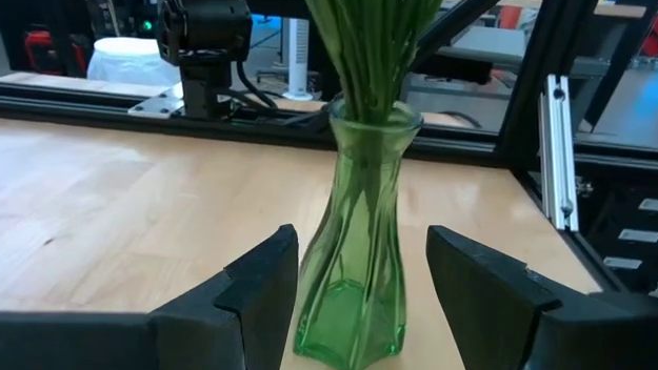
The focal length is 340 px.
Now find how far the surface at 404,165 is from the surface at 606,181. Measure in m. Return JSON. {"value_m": 0.231}
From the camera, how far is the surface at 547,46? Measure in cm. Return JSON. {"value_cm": 32.2}
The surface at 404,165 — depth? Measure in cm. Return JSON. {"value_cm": 37.6}
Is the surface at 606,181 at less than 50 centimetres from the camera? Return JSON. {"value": true}
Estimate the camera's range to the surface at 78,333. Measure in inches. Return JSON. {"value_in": 1.4}
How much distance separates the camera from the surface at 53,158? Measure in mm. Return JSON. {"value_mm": 336}
